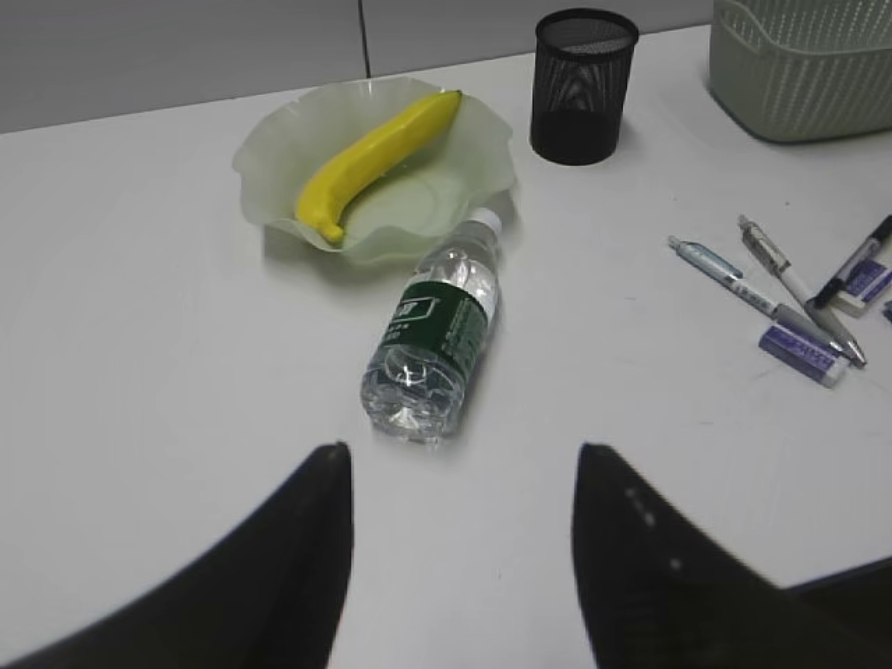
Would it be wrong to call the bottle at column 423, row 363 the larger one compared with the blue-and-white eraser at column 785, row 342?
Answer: no
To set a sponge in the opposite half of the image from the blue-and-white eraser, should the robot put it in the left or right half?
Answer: left
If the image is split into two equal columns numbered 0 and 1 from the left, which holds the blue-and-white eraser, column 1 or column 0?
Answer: column 1
